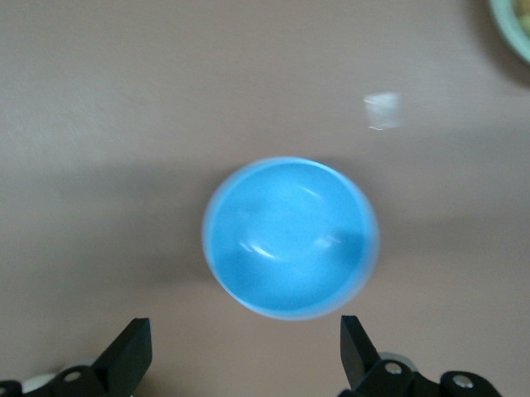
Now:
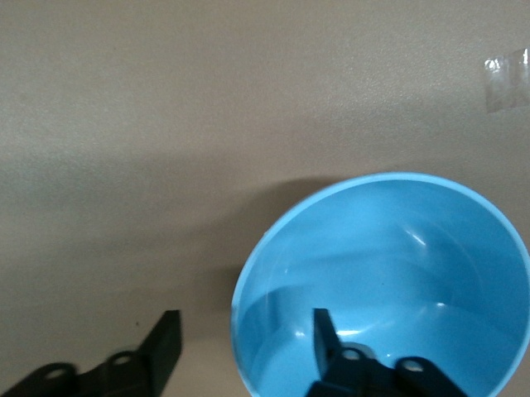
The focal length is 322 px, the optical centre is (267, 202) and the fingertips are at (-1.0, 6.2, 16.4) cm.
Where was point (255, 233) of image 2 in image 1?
[218, 193]
